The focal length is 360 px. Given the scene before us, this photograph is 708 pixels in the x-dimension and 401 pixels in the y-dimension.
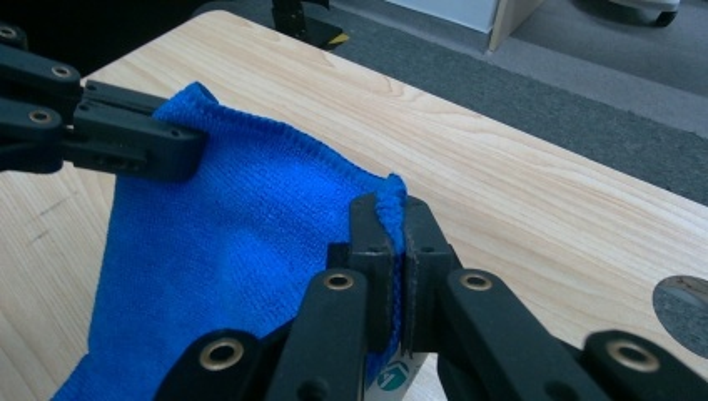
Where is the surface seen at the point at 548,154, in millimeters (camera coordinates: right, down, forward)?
(153, -36, 282)

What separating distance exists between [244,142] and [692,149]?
52.06 inches

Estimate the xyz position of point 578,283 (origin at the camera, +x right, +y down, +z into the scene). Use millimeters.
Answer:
(138, 51, 221)

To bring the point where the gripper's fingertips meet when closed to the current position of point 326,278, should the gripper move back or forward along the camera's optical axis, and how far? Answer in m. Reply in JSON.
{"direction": "back", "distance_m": 0.043}

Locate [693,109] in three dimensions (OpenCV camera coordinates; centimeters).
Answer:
(102.7, -27.3, 108.9)

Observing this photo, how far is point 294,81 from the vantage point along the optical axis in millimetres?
359

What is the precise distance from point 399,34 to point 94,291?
1.451 metres

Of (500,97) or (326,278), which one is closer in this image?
(326,278)

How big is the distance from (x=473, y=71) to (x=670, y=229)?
1158 millimetres

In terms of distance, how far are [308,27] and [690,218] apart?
149.1cm

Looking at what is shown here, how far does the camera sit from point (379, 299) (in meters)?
0.076

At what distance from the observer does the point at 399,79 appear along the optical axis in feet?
4.175

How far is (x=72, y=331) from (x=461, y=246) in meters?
0.252

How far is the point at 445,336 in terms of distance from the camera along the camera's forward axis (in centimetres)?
7.1

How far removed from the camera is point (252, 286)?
0.103 metres

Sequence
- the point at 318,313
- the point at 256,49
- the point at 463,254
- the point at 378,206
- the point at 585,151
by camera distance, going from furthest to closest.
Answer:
1. the point at 585,151
2. the point at 256,49
3. the point at 463,254
4. the point at 378,206
5. the point at 318,313

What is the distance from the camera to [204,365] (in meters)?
0.053

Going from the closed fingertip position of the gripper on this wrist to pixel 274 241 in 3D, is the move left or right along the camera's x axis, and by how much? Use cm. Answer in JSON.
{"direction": "left", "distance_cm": 3.2}

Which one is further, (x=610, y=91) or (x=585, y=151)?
(x=610, y=91)

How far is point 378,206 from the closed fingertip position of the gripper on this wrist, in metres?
0.019

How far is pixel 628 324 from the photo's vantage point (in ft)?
0.673

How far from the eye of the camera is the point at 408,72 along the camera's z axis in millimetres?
1292

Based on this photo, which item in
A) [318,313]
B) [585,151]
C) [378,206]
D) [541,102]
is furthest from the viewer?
[541,102]

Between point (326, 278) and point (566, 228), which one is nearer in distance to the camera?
point (326, 278)

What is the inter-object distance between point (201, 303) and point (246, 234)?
26 millimetres

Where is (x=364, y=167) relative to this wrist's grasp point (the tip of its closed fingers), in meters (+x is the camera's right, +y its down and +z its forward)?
(0.000, -0.032, 0.175)

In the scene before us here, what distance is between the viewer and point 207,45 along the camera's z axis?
16.06 inches
